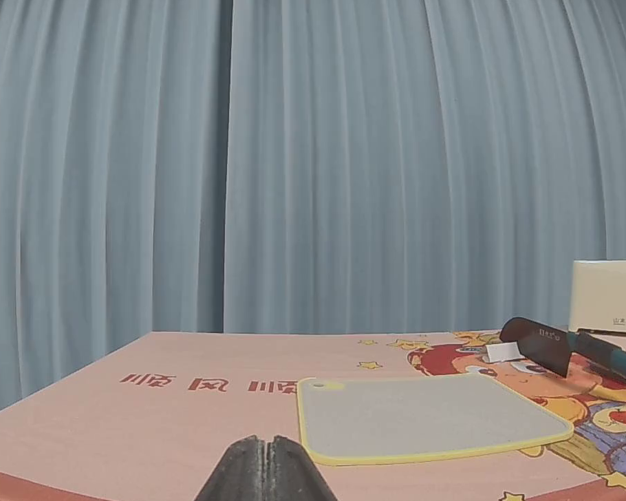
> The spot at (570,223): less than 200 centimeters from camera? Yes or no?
yes
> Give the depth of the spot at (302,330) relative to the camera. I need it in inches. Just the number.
48.1
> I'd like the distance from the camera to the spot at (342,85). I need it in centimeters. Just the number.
124.6
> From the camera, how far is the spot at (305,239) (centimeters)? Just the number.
123.2
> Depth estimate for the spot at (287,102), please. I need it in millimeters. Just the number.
1219
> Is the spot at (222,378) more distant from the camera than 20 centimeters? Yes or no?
yes
